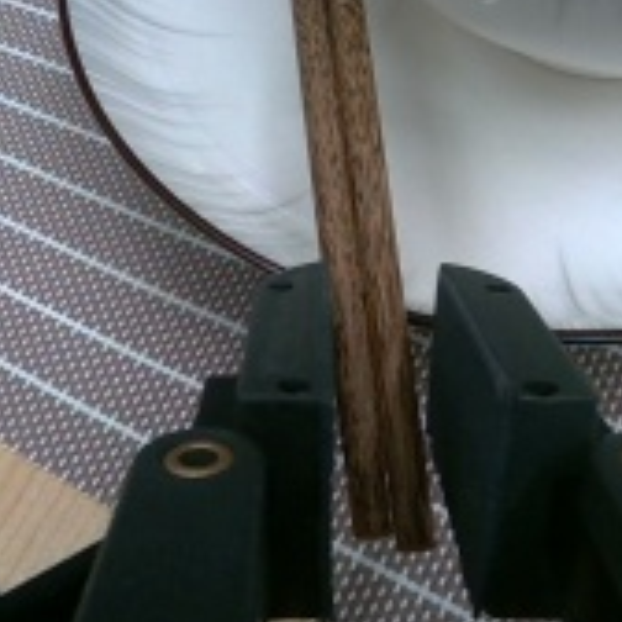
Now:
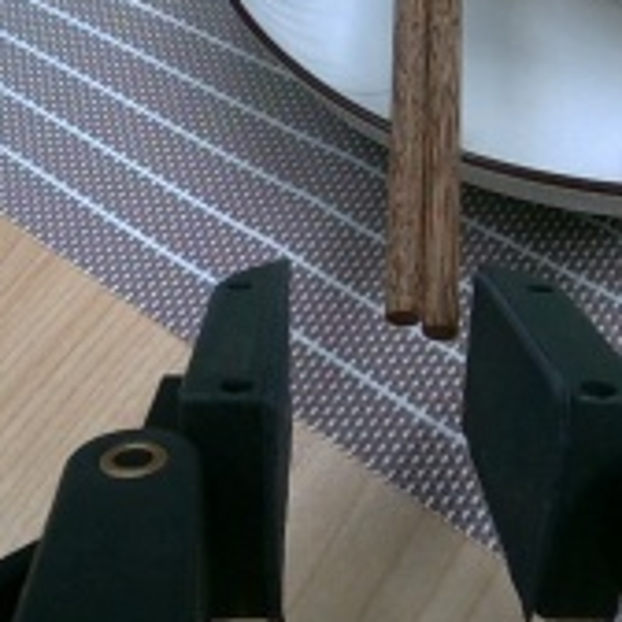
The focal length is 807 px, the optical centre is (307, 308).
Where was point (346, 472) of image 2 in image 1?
out of view
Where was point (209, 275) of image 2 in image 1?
[132, 431]
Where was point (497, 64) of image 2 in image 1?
[414, 148]
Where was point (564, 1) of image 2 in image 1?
[476, 64]
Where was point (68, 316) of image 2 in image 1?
out of view
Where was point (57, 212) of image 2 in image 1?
out of view
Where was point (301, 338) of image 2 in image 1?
hidden
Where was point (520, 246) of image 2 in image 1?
hidden
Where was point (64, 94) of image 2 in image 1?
out of view
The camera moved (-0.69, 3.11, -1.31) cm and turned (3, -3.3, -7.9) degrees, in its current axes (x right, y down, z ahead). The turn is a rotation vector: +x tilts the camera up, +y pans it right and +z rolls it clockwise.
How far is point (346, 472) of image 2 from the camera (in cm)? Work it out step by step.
Match in image 1: out of view, so can't triangulate
Depth ~ 13.3 cm
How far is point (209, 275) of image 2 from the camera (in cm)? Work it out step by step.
Match in image 1: (132, 431)
Lens distortion: small
Corrected for the turn = (132, 431) rotated by (-3, 3.3, 7.9) degrees = (161, 451)
Parallax in y = 451 - 275 = 176 px
Pixels from centre = 451 - 308 = 143 px
Depth = (focal length * move down - pixels from centre * move ahead) / parallax = (807 * 3.11 - 143 * (-1.31)) / 176 = (2509.77 - (-187.33)) / 176 = 2697.1 / 176 = 15.3 cm
